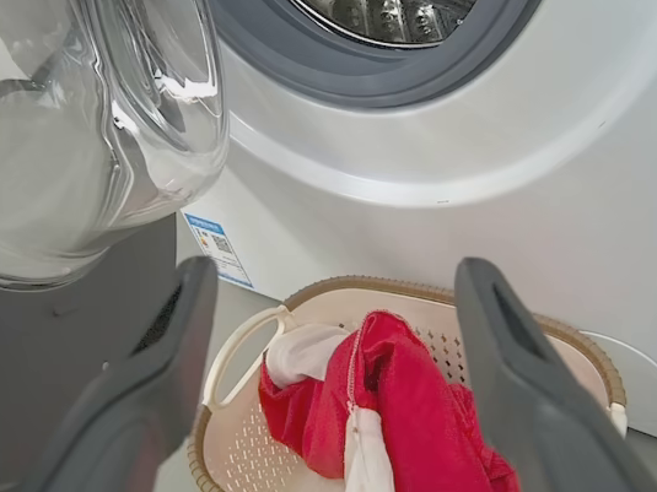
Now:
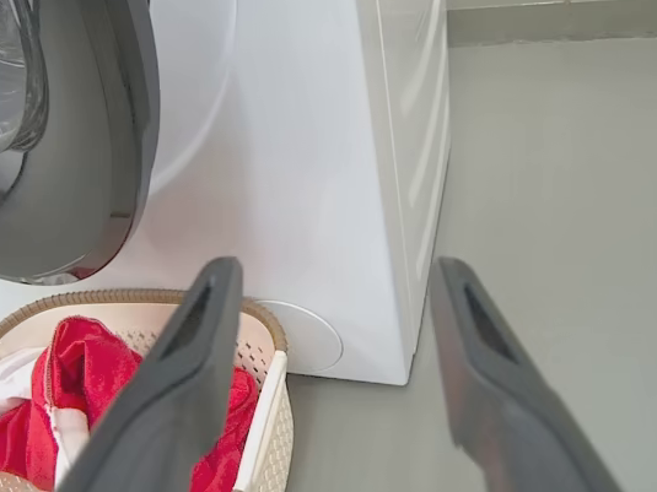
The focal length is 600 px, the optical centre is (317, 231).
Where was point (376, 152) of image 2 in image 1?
out of view
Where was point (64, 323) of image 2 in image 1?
[372, 315]
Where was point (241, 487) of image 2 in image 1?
out of view
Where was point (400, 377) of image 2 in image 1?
out of view
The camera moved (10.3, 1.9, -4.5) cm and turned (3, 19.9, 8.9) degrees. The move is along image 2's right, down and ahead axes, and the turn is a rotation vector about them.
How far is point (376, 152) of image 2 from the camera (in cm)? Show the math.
In image 1: out of view, so can't triangulate
Estimated depth ≈ 41.8 cm
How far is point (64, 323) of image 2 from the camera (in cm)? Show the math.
In image 1: (372, 315)
Lens distortion: small
With the camera's turn undone = (372, 315) rotated by (-3, -19.9, -8.9) degrees = (176, 357)
Parallax in x = 176 - 64 = 112 px
Pixels from centre = 176 - 317 = -141 px
Depth = (focal length × move right - pixels from centre × move ahead) / parallax = (600 × 10.3 - (-141) × (-4.5)) / 112 = (6180 - 634.5) / 112 = 5545.5 / 112 = 49.5 cm
